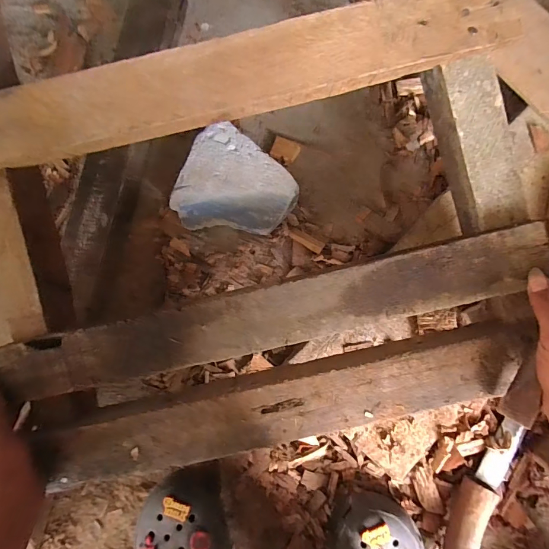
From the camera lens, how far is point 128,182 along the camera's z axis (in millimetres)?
468

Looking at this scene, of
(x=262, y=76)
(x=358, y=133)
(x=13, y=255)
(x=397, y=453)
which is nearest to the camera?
(x=262, y=76)

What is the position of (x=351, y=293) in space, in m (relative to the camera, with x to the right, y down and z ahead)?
(0.070, 0.018, 0.338)

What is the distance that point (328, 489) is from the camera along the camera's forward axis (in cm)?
45.4

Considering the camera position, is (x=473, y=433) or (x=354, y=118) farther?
(x=354, y=118)

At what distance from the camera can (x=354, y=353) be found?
380 millimetres

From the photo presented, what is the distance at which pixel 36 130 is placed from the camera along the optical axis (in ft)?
1.059

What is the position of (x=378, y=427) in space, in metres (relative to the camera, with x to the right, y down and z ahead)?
(0.122, 0.180, 0.434)

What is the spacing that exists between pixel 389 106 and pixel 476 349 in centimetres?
32.9

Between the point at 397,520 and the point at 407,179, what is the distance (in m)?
0.413

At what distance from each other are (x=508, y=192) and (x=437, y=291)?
0.380ft

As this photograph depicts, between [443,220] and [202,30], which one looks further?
[202,30]

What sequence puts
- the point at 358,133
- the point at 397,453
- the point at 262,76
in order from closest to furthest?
the point at 262,76, the point at 397,453, the point at 358,133

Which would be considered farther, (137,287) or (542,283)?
(137,287)

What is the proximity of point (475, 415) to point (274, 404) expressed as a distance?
25.3cm

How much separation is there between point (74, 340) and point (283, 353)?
0.784 ft

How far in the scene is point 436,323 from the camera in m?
0.431

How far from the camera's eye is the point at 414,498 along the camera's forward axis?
1.475ft

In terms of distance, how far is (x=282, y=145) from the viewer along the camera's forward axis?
0.483 meters

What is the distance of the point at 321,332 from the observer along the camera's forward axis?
0.340 metres

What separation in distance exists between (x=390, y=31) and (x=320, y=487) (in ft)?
1.610

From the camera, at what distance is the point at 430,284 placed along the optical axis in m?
0.335

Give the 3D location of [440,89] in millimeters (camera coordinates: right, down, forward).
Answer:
(153, -171, 342)
